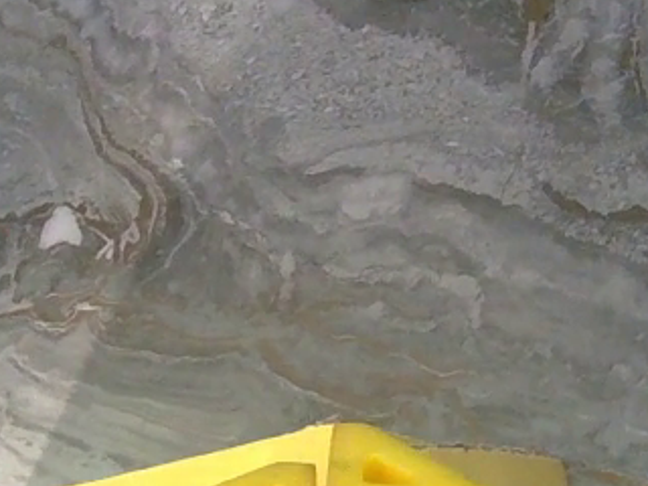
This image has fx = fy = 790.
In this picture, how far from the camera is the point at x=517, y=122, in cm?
~25.0 cm

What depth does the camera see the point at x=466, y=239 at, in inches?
~9.7 in

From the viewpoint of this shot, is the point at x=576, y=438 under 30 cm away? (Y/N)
Y

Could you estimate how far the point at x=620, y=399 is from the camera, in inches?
~8.6 in

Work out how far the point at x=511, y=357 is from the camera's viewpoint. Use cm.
~23.2 cm

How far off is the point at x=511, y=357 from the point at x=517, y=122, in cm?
~7.4 cm

